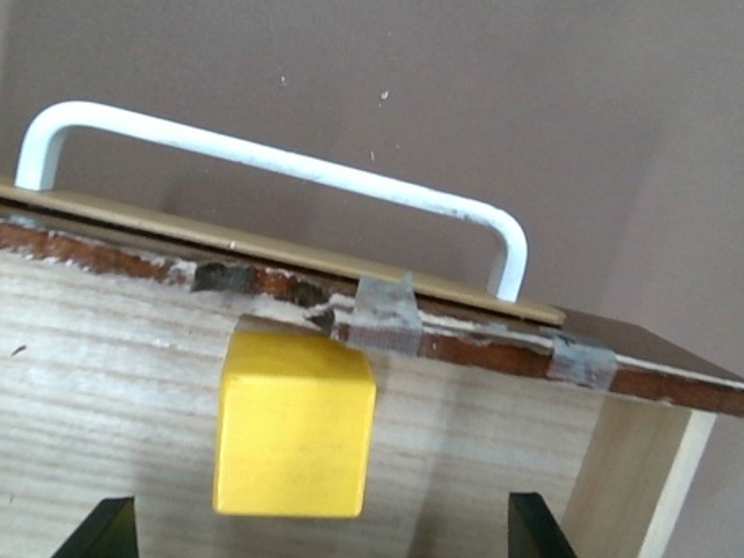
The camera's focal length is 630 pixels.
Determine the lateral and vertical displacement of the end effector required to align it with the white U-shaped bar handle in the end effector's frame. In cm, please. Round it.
left by 9, up by 10
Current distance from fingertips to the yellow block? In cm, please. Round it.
4
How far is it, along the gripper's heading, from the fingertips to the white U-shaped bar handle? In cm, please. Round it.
4
